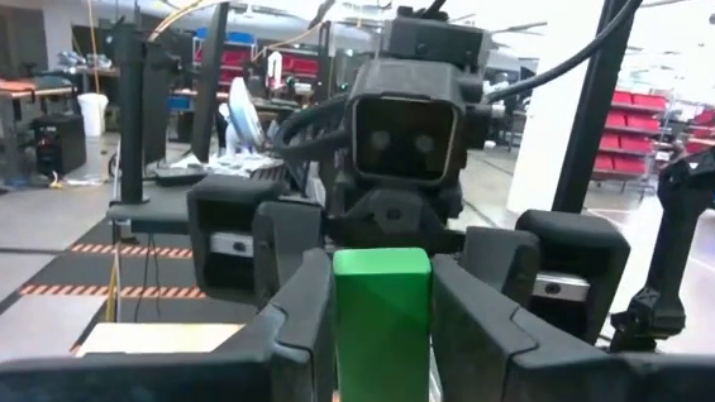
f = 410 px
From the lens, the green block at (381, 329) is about 0.1 m away.
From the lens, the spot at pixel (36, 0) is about 4.5 m away.
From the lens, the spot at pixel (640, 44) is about 4.3 m away.
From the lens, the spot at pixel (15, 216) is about 3.1 m away.
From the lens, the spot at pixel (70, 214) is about 3.3 m away.
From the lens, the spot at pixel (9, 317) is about 2.0 m away.
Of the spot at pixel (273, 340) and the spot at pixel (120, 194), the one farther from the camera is the spot at pixel (120, 194).
